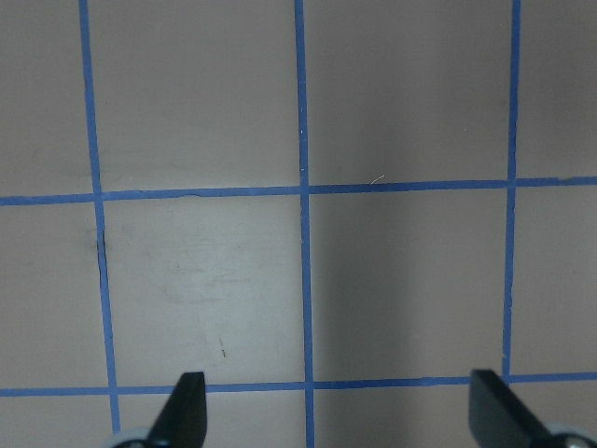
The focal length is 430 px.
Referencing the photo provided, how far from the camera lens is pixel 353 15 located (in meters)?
0.481

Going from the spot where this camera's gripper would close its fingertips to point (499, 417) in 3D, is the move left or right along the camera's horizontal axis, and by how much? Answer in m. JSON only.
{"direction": "right", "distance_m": 0.044}

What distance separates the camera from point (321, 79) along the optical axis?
48.9cm

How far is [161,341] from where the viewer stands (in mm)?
523

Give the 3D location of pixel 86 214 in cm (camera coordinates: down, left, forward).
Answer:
(-1.1, 25.3, 50.5)

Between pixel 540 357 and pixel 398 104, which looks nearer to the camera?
pixel 398 104

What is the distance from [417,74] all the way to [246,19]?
201 mm

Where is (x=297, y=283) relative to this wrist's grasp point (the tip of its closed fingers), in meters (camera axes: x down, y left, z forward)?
(0.013, 0.018, 0.355)

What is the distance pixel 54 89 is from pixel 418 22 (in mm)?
418

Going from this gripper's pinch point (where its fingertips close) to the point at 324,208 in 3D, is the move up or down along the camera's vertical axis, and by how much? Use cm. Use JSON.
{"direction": "up", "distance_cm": 7.6}

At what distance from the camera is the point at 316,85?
489 mm

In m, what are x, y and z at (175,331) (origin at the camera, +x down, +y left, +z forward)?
(0.131, 0.153, 0.522)

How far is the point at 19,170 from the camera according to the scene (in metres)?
0.499

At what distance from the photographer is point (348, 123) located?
1.622 ft

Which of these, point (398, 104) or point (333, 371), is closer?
point (398, 104)

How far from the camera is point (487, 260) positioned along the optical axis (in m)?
0.512

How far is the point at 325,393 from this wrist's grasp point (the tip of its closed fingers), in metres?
0.400

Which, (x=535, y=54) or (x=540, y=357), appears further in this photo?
(x=540, y=357)

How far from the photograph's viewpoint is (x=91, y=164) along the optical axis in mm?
499

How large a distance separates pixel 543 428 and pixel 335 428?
18.50 inches

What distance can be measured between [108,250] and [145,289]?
64 millimetres

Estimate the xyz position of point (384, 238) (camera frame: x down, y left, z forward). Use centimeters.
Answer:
(1.8, -9.7, 50.9)

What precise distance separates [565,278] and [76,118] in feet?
1.980

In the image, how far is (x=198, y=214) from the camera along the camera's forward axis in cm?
50.6

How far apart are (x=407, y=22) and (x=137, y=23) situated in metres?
0.301
